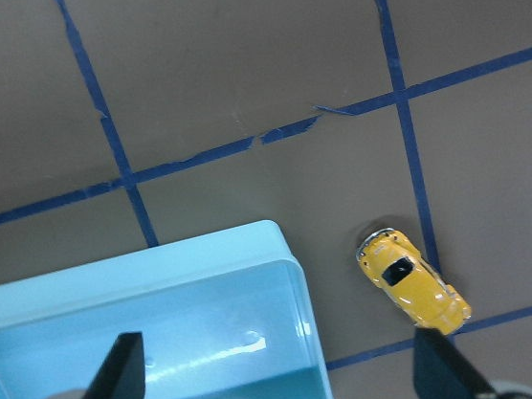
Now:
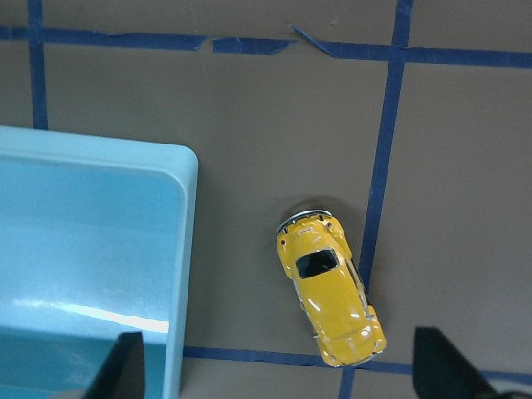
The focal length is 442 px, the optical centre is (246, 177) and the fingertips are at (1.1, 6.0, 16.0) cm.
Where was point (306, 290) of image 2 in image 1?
[396, 292]
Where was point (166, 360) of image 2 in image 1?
[326, 384]
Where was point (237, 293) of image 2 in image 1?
[342, 311]
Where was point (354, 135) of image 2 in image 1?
[389, 165]
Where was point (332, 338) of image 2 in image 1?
[429, 320]
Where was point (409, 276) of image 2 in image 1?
[468, 250]
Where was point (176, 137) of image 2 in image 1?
[255, 215]
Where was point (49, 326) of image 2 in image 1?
[207, 388]
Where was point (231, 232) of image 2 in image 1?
[321, 268]
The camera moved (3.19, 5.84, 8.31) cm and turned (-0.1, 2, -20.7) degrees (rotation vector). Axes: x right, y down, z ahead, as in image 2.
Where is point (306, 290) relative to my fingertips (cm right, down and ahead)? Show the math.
Match in image 1: (396, 292)
Lens distortion: small
With the camera's turn undone = (396, 292) rotated by (0.1, -2, 20.7) degrees = (330, 333)
Parallax in y = 333 - 290 = 43 px
Pixels from centre = 333 - 177 = 156 px
Depth = (focal length * move down - pixels from centre * move ahead) / parallax = (442 * 5.84 - 156 * 8.31) / 43 = (2581.28 - 1296.36) / 43 = 1284.92 / 43 = 29.9 cm
Right of the camera = (x - centre x) * depth / focal length = (306 - 246) * 29.9 / 442 = 4.1 cm
Down from the camera = (y - centre y) * depth / focal length = (290 - 177) * 29.9 / 442 = 7.6 cm
Offset = (right, down, depth) - fingertips = (4.1, 7.6, 29.9) - (1.1, 6.0, 16.0) = (3.0, 1.6, 13.9) cm
Would closing now pinch that exact spot? no
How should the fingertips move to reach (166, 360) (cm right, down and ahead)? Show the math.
Match in image 1: (326, 384)
Lens distortion: small
With the camera's turn undone = (326, 384) rotated by (0.1, -2, 20.7) degrees = (233, 395)
Parallax in x = 233 - 166 = 67 px
Pixels from centre = 233 - 246 = -13 px
Depth = (focal length * move right - pixels from centre * move ahead) / parallax = (442 * 3.19 - (-13) * 8.31) / 67 = (1409.98 - (-108.03)) / 67 = 1518.01 / 67 = 22.7 cm
Right of the camera = (x - centre x) * depth / focal length = (166 - 246) * 22.7 / 442 = -4.1 cm
Down from the camera = (y - centre y) * depth / focal length = (360 - 177) * 22.7 / 442 = 9.4 cm
Offset = (right, down, depth) - fingertips = (-4.1, 9.4, 22.7) - (1.1, 6.0, 16.0) = (-5.2, 3.4, 6.7) cm
Would closing now pinch that exact spot? no
